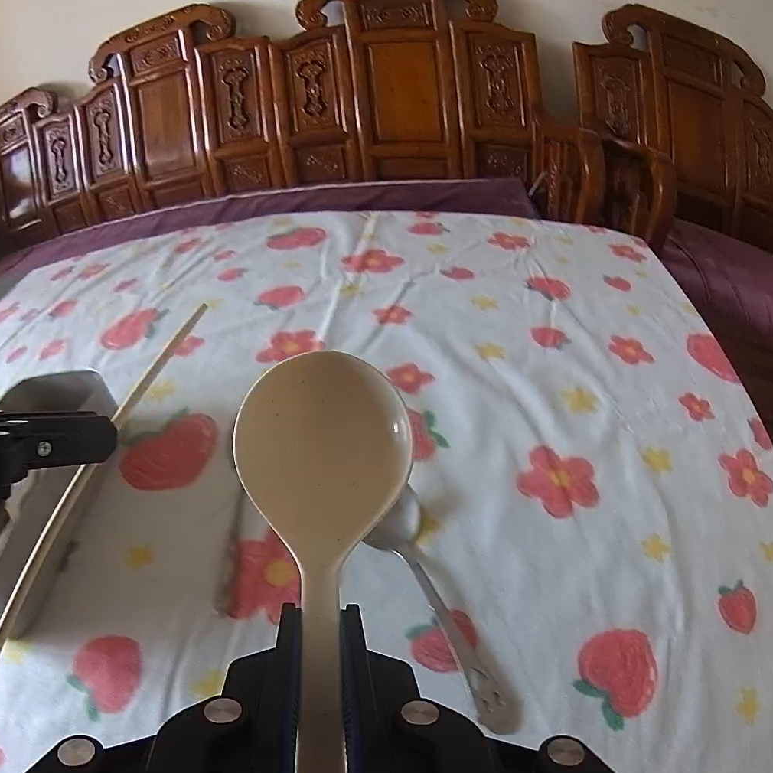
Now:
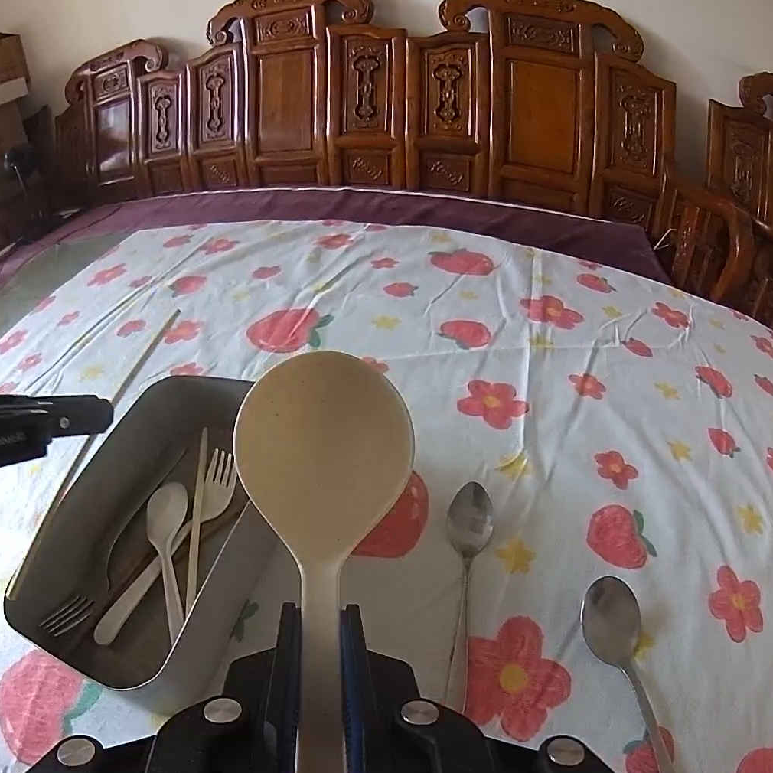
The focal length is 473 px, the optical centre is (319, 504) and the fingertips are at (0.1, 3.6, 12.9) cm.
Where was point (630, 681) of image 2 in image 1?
[409, 565]
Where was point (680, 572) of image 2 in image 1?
[479, 458]
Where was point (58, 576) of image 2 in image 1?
out of view
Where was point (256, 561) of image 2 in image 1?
[80, 511]
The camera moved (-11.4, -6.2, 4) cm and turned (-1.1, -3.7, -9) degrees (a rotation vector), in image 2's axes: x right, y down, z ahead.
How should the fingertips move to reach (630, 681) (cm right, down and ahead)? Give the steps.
In image 1: (409, 565)
Lens distortion: too large to triangulate
Estimated depth ≈ 20.8 cm
Right of the camera ≈ 17.4 cm
Down from the camera ≈ 9.9 cm
From the fingertips = (right, down, depth) - fingertips = (17.4, 9.9, 20.8) - (0.1, 3.6, 12.9) = (17.3, 6.3, 7.9) cm
Between the fingers? no
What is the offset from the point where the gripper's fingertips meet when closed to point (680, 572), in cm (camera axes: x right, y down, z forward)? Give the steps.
In image 1: (479, 458)
Lens distortion: too large to triangulate
Estimated depth ≈ 24.2 cm
Right of the camera ≈ 23.8 cm
Down from the camera ≈ 4.5 cm
From the fingertips = (right, down, depth) - fingertips = (23.8, 4.5, 24.2) - (0.1, 3.6, 12.9) = (23.7, 0.9, 11.3) cm
Between the fingers? no
